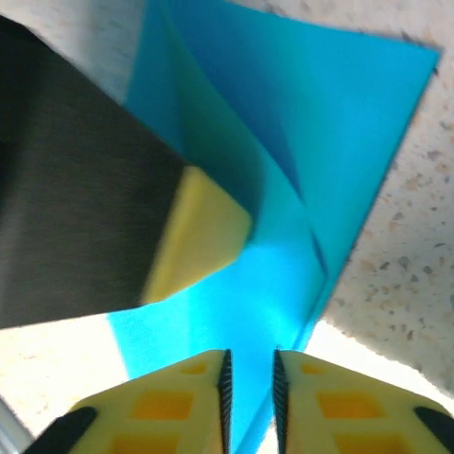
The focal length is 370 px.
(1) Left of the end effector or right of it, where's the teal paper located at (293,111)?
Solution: Right
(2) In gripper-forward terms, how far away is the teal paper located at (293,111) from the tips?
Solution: 41mm
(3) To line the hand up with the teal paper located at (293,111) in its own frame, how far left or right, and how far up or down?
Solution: 12mm to the right, then 56mm up
